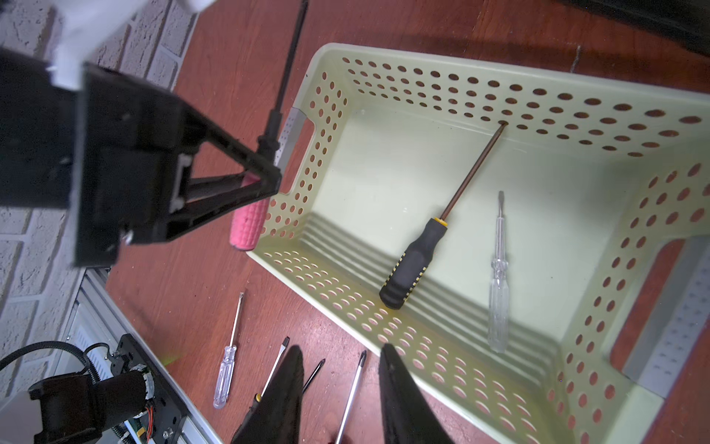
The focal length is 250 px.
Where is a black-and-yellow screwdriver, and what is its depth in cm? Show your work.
Position in the image: (407, 268)
Endpoints: (386, 306), (499, 126)
Size in the image = √((499 - 386)² + (306 - 126)²) = 213 px
Physical size ≈ 18.7 cm
Depth = focal length × physical size / size in the image = 250 × 18.7 / 213 = 21.9 cm
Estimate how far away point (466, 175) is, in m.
0.244
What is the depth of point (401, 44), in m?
0.291
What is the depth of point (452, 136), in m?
0.254
